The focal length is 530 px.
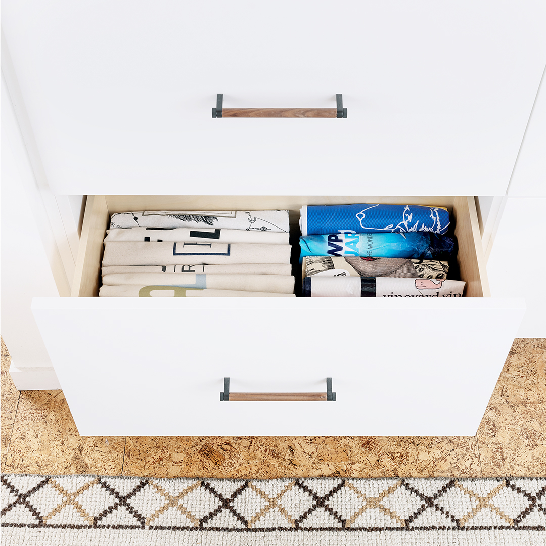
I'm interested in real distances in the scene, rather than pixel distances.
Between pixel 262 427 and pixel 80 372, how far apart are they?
294 millimetres

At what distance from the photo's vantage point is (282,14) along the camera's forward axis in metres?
0.56

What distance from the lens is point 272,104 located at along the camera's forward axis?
2.08ft

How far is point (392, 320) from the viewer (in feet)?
2.07

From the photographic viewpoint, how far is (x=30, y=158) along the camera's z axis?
70cm

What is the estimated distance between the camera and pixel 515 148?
68 centimetres

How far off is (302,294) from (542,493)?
1.82 ft

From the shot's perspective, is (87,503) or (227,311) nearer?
(227,311)

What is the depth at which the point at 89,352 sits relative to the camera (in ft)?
2.23

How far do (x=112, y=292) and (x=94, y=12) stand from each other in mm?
413

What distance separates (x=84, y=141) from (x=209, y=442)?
0.60 metres

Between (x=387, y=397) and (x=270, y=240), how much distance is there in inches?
12.8

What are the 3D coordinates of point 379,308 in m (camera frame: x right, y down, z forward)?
(0.12, 0.04, 0.62)

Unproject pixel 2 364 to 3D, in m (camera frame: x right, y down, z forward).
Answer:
(-0.57, 0.19, 1.11)

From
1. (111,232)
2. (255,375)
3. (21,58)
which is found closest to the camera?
(21,58)

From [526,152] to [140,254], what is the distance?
1.94 ft

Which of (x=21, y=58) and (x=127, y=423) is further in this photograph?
(x=127, y=423)

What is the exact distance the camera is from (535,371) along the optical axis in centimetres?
109

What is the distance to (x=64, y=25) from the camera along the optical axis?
57 cm

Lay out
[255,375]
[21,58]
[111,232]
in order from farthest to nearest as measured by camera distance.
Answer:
[111,232]
[255,375]
[21,58]

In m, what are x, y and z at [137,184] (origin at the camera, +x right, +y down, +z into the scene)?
(-0.19, -0.12, 0.73)

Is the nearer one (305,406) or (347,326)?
(347,326)

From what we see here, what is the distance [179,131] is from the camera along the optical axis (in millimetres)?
662
